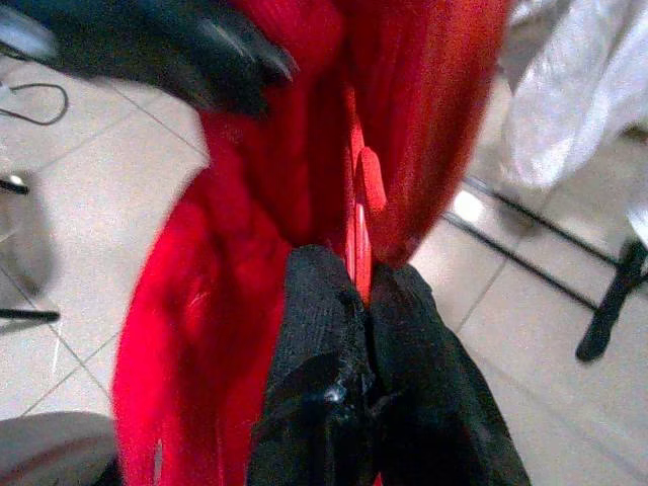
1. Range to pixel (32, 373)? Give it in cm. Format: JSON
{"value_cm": 82}
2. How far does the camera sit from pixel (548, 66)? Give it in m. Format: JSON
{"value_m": 0.53}
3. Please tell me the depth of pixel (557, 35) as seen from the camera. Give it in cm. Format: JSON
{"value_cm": 51}
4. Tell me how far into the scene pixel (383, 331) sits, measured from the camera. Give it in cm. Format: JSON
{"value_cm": 7}
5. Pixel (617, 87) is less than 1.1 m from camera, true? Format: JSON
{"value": true}
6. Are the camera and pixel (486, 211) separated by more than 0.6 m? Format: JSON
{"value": true}
